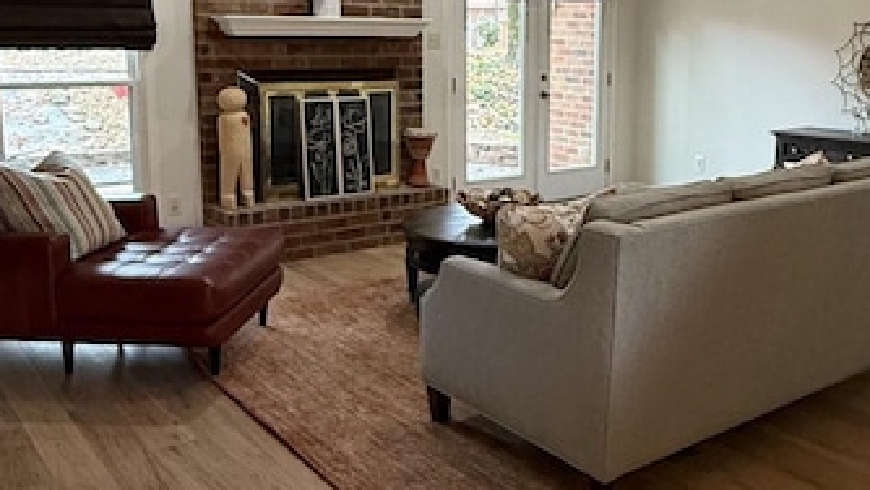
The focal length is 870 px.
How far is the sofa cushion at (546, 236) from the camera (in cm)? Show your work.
Opposite edges: (494, 218), (585, 218)
Actual size ≈ 27.6 cm
Apparent size = 585 - 494 = 91 px
Distance from the camera = focal length · actual size / apparent size = 870 · 27.6 / 91 = 263.9 cm
